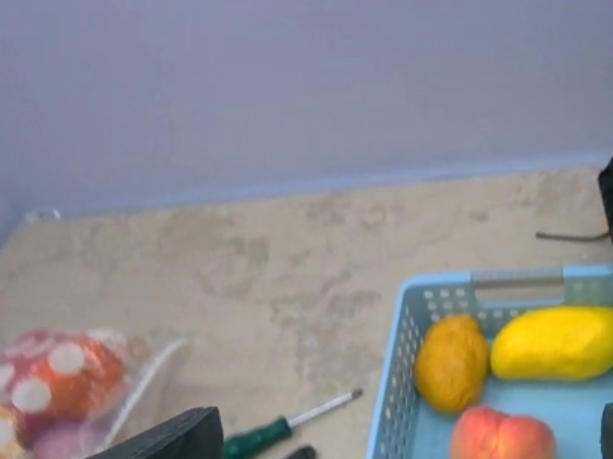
Operator: From where this photo was taken, how far away is the spot at (90, 284)?
[A] 22 inches
[B] 35 inches
Robot: B
Operator: What's nearer the camera in this picture, the spot at (513, 447) or the spot at (386, 101)?
[A] the spot at (513, 447)
[B] the spot at (386, 101)
Robot: A
Operator: For this image, determine the depth of the spot at (516, 107).
[A] 48 inches
[B] 29 inches
Robot: B
Operator: Please report the distance between the lens and the spot at (146, 407).
[A] 12 inches
[B] 130 inches
[C] 27 inches
[D] 59 inches
Robot: C
